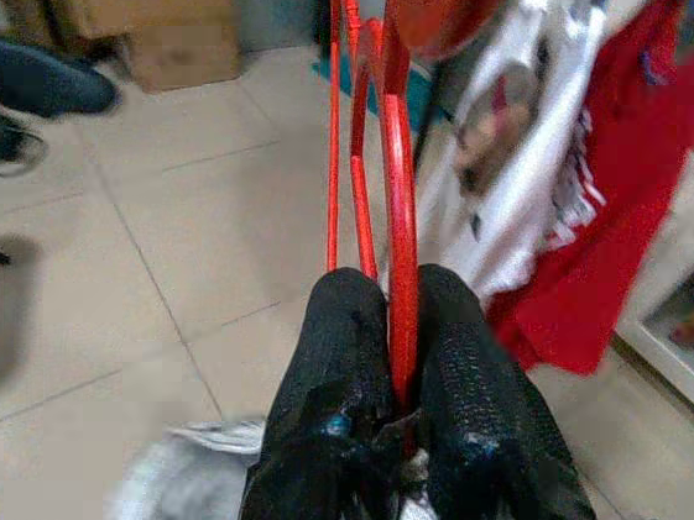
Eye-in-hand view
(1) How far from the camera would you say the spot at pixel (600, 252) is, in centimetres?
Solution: about 46.4 cm
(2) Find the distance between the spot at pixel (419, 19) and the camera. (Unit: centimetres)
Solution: about 5.9 cm
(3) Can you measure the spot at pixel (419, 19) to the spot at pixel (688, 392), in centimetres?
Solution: about 119.6 cm
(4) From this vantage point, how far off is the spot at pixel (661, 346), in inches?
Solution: about 40.0 in
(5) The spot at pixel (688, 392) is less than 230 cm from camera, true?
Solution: yes
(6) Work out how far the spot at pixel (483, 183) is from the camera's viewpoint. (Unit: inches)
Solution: about 20.2 in
